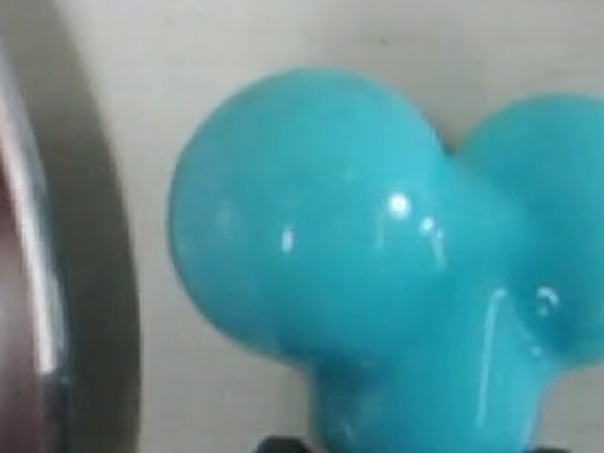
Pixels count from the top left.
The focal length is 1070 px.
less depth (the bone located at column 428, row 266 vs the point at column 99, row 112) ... the bone located at column 428, row 266
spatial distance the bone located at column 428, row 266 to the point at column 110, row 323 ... 1.9 in
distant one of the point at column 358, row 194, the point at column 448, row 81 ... the point at column 448, row 81
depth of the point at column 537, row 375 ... 4.5 in
